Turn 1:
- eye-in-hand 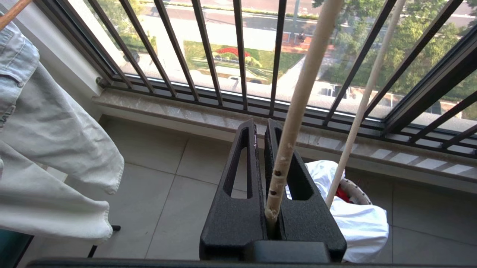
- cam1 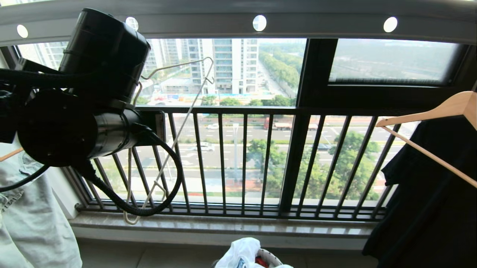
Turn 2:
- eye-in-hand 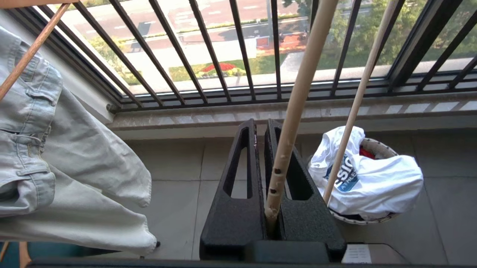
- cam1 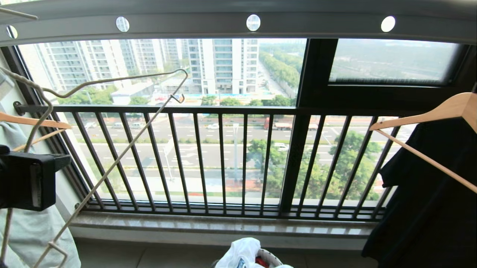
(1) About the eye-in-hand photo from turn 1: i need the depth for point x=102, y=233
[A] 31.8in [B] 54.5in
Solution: [A] 31.8in
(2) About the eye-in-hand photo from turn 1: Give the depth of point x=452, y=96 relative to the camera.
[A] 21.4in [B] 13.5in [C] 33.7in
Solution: [C] 33.7in
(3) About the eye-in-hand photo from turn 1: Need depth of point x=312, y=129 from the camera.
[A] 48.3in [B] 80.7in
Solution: [A] 48.3in
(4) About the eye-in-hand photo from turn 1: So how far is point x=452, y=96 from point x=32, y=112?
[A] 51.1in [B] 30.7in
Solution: [A] 51.1in
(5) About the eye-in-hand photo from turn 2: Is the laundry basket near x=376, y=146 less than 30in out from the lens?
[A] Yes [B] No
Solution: [B] No
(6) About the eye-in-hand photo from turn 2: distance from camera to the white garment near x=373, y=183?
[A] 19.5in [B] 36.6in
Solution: [B] 36.6in
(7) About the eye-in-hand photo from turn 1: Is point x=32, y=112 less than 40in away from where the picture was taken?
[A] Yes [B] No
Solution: [A] Yes
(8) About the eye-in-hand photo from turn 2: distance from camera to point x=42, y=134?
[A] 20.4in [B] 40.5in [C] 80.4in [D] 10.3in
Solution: [A] 20.4in
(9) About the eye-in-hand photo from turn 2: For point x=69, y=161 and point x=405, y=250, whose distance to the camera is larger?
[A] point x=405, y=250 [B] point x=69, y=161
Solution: [A] point x=405, y=250
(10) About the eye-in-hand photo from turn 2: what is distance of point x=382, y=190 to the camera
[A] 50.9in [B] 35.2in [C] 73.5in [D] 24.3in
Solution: [B] 35.2in
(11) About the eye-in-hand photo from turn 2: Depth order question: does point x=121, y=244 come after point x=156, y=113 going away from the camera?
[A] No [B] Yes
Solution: [A] No
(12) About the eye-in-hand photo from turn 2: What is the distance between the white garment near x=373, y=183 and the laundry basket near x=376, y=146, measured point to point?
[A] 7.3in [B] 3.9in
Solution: [A] 7.3in
